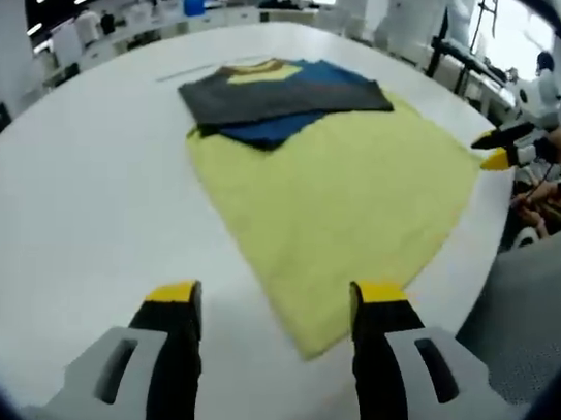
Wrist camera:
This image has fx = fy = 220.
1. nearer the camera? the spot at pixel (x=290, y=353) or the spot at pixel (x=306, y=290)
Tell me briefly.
The spot at pixel (x=290, y=353) is closer.
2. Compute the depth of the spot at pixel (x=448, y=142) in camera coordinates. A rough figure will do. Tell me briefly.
It's about 26 centimetres away.
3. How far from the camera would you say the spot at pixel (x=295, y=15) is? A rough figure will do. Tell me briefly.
199 centimetres.
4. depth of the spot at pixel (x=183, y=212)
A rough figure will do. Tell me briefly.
I'd estimate 17 centimetres.
